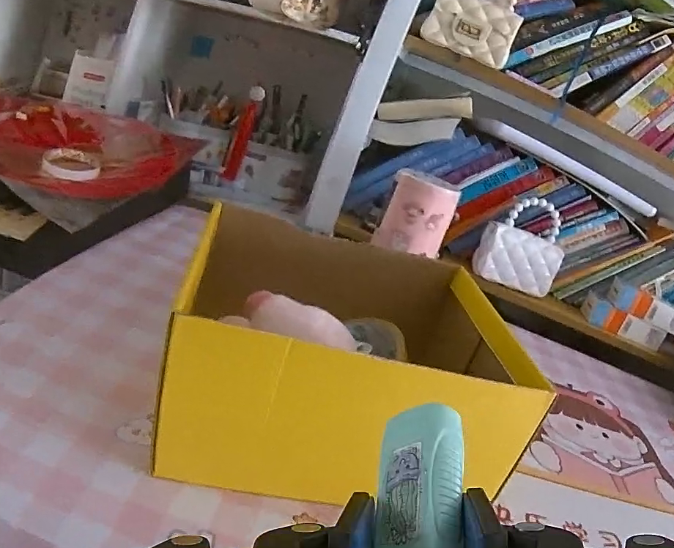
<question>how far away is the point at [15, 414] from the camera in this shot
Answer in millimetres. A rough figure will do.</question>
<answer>Estimated at 322 millimeters.</answer>
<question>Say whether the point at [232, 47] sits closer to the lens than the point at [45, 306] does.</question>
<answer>No</answer>
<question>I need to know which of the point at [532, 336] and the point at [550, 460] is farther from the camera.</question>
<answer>The point at [532, 336].</answer>
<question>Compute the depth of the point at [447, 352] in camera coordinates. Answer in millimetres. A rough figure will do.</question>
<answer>The camera is 488 millimeters from the point at [447, 352].</answer>
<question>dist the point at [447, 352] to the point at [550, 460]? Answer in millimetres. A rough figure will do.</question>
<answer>Just about 147 millimeters.</answer>
